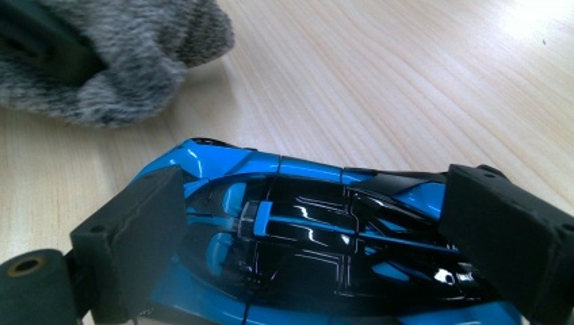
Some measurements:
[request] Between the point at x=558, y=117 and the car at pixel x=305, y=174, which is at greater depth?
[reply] the point at x=558, y=117
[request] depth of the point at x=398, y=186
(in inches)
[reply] 3.8in
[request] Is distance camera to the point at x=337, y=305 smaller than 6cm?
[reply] no
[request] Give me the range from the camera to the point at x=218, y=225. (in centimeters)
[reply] 8.8cm
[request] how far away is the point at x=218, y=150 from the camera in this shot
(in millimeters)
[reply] 114mm
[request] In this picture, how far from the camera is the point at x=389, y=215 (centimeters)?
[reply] 8.7cm
